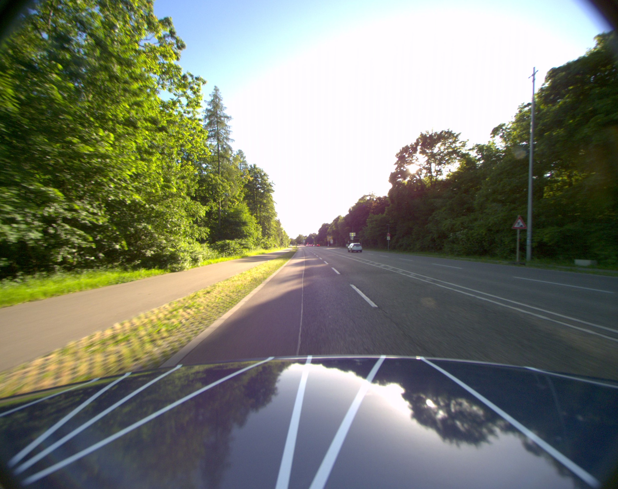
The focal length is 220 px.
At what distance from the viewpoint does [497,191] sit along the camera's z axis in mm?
21052

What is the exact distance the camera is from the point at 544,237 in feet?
49.3

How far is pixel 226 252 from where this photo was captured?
926 inches

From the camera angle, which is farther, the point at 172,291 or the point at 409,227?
the point at 409,227

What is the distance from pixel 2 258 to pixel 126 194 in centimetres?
444

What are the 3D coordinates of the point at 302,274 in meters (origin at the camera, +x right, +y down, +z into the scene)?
(-0.42, 1.54, 11.99)

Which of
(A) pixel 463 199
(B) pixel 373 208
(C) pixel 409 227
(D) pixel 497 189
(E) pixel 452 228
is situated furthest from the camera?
(B) pixel 373 208

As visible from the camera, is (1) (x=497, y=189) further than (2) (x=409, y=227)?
No

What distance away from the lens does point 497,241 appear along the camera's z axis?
19.1m

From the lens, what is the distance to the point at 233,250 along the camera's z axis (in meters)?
24.2

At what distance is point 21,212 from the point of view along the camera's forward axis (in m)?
6.21

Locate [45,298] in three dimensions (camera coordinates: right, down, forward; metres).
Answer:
(-7.99, 1.56, 6.56)

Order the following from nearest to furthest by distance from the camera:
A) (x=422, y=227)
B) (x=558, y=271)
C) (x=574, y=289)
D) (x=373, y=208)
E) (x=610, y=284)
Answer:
(x=574, y=289) → (x=610, y=284) → (x=558, y=271) → (x=422, y=227) → (x=373, y=208)

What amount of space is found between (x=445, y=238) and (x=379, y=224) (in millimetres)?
19445

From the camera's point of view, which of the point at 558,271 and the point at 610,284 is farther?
the point at 558,271

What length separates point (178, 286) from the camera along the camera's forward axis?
895 centimetres

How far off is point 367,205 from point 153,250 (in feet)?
228

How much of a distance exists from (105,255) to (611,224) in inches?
1229

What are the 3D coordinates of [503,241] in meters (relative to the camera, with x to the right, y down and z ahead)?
(16.43, -0.43, 18.40)

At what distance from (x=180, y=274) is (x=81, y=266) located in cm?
394

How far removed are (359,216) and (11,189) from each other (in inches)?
2924

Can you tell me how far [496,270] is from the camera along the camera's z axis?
11930 mm

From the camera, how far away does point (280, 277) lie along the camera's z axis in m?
11.4
